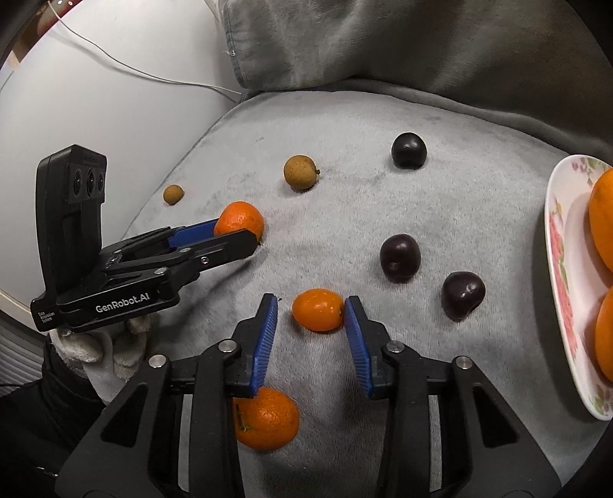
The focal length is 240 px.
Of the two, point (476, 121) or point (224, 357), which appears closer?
point (224, 357)

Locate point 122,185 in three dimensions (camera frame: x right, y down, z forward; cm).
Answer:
(-29.5, -8.9, 28.1)

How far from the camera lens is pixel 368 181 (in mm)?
168

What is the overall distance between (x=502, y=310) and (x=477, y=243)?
4.3 centimetres

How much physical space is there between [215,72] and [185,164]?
0.582 feet

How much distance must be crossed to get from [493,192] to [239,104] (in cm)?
37.7

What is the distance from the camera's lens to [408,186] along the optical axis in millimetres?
153

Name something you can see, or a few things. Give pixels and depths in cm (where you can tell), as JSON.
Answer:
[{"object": "floral dish", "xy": [563, 245]}, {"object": "small tangerine", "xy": [318, 309], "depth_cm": 11.8}]

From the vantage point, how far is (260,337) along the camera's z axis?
8.3 centimetres

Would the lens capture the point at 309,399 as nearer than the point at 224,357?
No

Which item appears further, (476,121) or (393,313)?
(476,121)

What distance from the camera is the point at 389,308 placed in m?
0.119

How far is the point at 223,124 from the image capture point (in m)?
0.337

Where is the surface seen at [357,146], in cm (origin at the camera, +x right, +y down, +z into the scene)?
(4.3, -8.3, 19.2)

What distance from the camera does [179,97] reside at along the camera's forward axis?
28.9 centimetres

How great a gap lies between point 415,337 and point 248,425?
0.093 meters

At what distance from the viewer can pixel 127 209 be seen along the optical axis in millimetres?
301

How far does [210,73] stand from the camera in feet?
0.997
